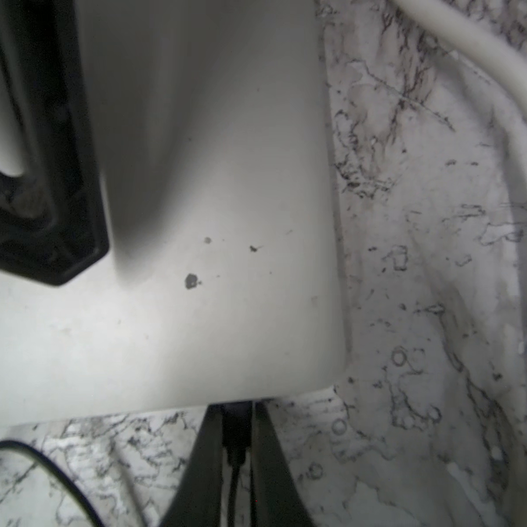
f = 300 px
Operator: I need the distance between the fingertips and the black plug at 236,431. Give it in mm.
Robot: 5
